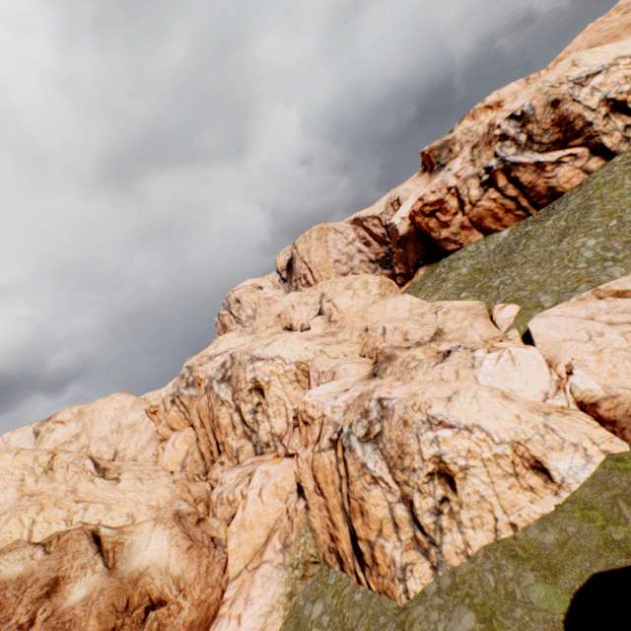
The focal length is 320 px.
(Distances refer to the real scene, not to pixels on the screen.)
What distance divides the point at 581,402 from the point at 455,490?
29.0 feet

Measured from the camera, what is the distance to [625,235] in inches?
1056

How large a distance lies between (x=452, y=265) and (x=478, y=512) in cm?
3985

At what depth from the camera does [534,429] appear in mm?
16266

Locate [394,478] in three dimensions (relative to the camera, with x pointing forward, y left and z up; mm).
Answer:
(16734, -4210, -8655)

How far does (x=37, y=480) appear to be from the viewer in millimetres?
22766

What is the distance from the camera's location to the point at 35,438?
78.4 m

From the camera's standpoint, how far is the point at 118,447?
2229 inches

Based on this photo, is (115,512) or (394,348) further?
(394,348)

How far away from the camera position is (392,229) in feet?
217

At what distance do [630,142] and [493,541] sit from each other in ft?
158

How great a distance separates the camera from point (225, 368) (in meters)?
43.3

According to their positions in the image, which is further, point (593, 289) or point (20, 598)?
point (593, 289)

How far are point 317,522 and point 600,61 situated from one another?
58586 mm

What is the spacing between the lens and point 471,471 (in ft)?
50.8

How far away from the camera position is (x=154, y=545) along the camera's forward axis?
64.0 feet

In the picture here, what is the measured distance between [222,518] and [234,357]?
19.8m

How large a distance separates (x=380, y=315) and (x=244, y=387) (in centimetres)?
1993

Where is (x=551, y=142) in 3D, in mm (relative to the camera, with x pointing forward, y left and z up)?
(41000, -30686, 22486)

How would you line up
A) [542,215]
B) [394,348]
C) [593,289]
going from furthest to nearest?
[542,215]
[394,348]
[593,289]

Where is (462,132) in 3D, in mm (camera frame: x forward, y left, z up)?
(61969, -28951, 35923)

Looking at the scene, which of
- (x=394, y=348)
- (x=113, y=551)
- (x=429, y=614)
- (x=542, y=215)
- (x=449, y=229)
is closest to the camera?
(x=429, y=614)
